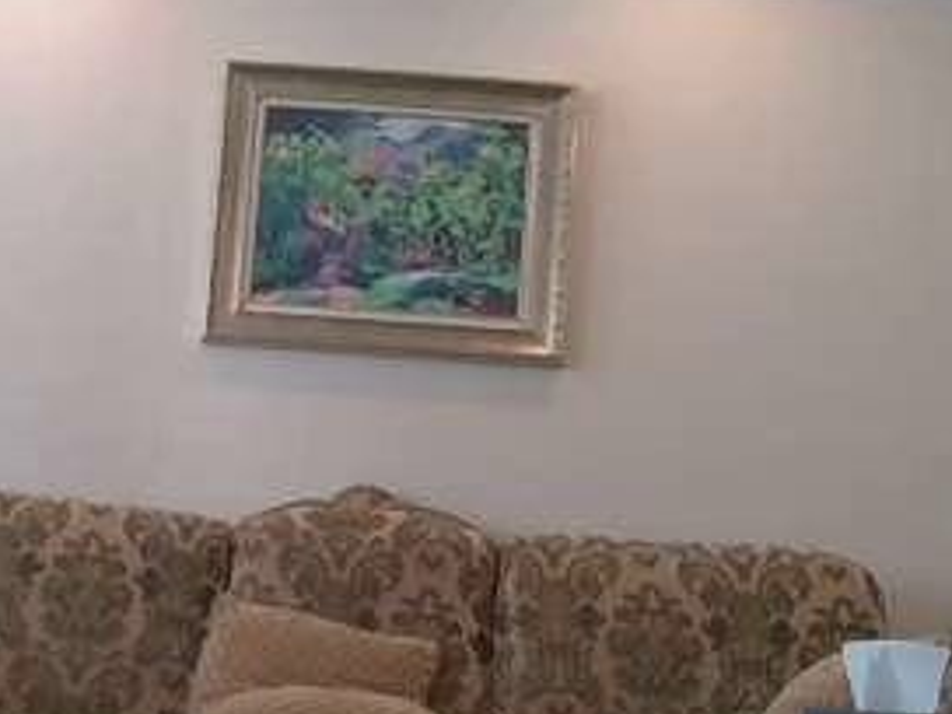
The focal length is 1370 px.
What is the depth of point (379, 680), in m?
2.537
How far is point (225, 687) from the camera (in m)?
2.496
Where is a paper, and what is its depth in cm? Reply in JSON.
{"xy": [897, 677], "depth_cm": 121.0}
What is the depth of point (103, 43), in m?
3.119
